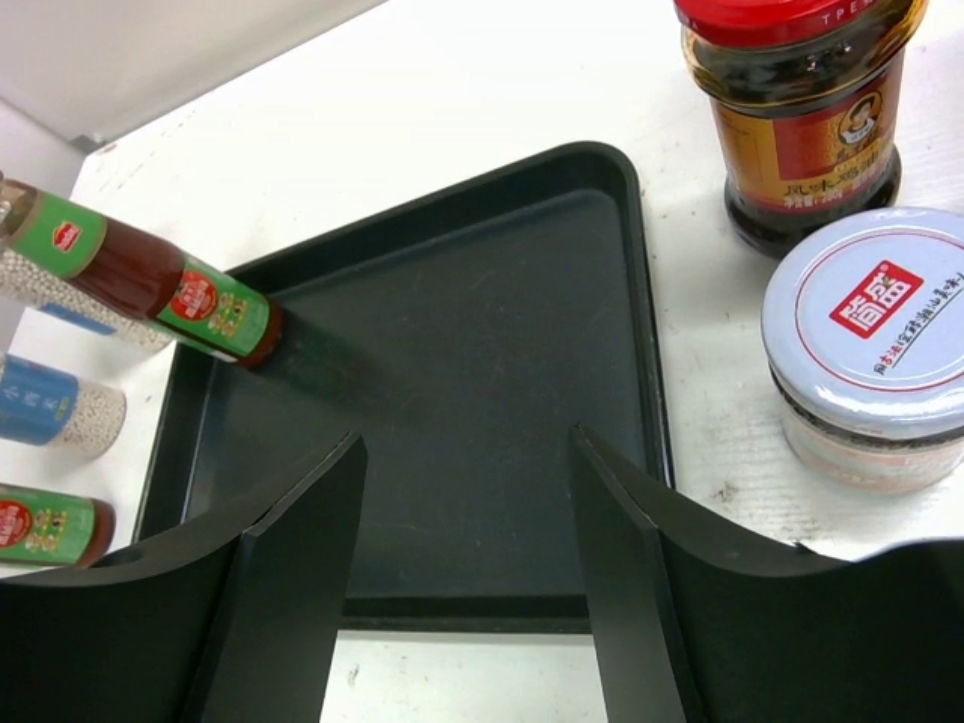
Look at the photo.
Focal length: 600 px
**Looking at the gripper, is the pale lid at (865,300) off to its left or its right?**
right

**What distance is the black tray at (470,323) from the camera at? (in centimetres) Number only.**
33.5

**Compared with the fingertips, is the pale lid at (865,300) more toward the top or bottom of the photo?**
Top.

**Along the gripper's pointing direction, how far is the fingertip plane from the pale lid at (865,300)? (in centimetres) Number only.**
2.9

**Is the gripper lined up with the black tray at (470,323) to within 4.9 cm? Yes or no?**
No.

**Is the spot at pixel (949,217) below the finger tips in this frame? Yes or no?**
No.

